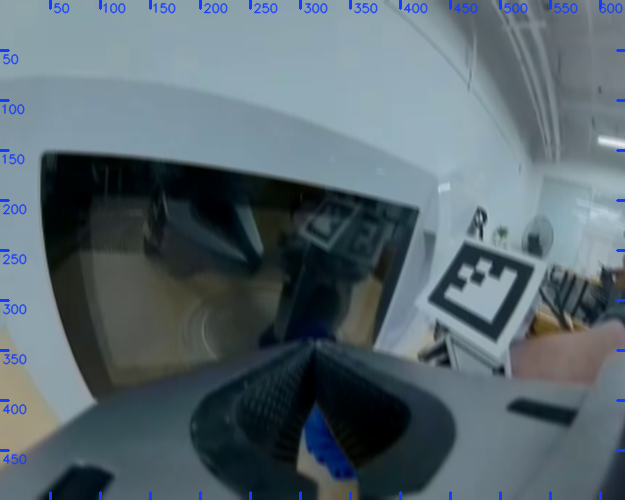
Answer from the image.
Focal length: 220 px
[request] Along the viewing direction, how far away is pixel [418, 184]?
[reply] The picture puts pixel [418, 184] at a depth of 0.175 meters.
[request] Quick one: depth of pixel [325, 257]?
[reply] The distance between the lens and pixel [325, 257] is 0.158 meters.
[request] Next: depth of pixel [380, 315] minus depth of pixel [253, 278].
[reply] The distance from the camera to pixel [380, 315] minus the distance to pixel [253, 278] comes out to 0.089 meters.
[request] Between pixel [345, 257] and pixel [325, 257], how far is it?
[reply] The distance separating pixel [325, 257] and pixel [345, 257] is roughly 0.019 meters.
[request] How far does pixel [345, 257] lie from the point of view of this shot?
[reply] The z-distance from the camera to pixel [345, 257] is 0.168 meters.
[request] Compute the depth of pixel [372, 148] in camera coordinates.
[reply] The camera sees pixel [372, 148] at a depth of 0.137 meters.
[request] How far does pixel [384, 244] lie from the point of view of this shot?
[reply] Pixel [384, 244] appears at a camera distance of 0.185 meters.
